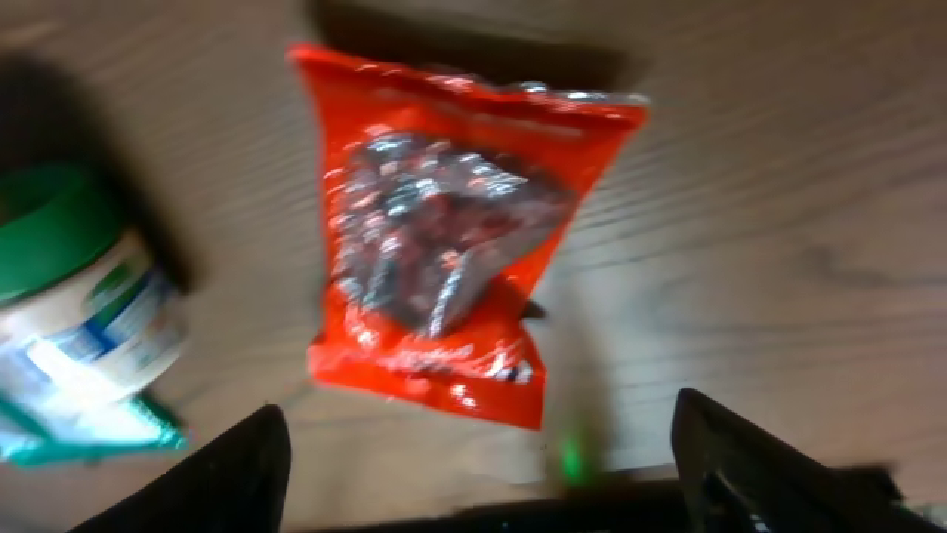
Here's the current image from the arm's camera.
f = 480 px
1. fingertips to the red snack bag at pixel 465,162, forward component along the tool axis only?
roughly 8.3 cm
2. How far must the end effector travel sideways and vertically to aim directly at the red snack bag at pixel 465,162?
left 0.2 cm and up 3.7 cm
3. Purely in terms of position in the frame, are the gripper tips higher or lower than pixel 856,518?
higher
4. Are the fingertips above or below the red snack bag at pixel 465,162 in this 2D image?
below
